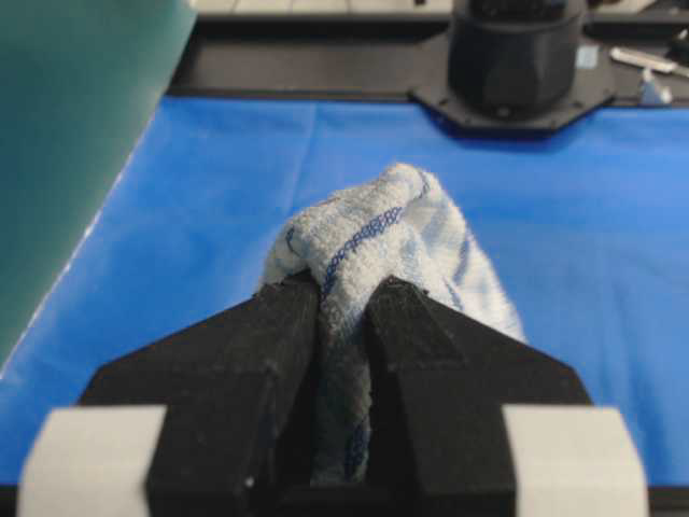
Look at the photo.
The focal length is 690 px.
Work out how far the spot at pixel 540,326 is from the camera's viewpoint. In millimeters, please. about 495 mm
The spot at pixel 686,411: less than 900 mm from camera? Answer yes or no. yes
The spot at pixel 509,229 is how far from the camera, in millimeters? about 573 mm
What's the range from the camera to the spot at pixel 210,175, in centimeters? about 66.9 cm
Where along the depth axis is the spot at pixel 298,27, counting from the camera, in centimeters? about 89.4 cm
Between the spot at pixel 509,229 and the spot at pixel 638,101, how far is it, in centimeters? about 24.4 cm
